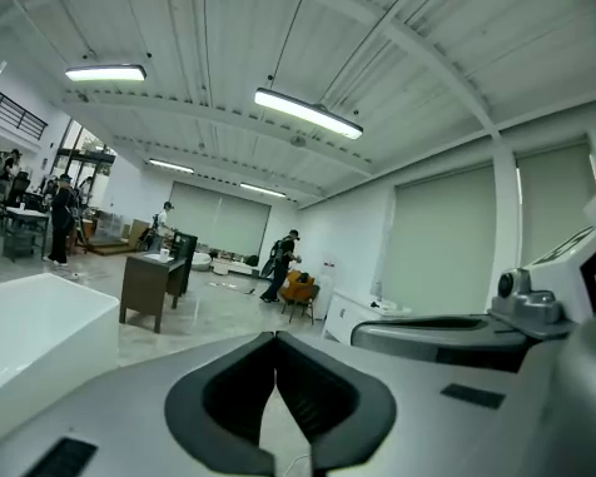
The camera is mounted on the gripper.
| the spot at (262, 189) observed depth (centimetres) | 452.4 |
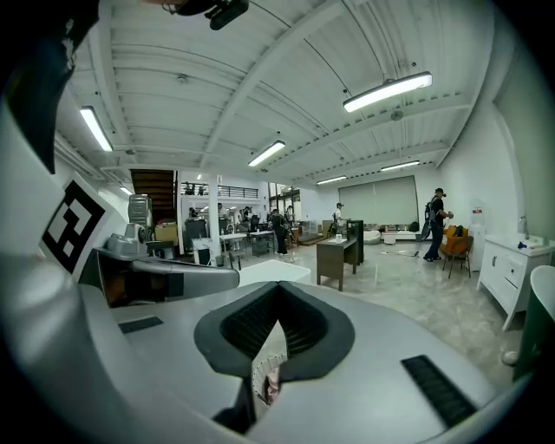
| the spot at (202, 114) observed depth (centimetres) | 167.1 |
